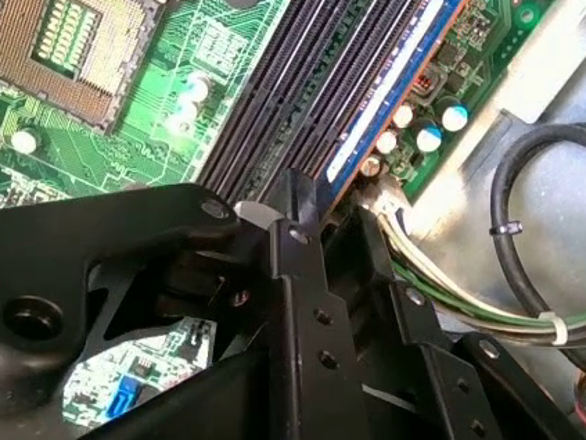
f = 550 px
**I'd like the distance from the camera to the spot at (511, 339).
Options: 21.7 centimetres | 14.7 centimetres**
14.7 centimetres

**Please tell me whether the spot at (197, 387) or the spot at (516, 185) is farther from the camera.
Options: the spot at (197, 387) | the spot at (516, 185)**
the spot at (516, 185)

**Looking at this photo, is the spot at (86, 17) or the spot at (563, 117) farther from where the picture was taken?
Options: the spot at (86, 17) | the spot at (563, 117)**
the spot at (563, 117)

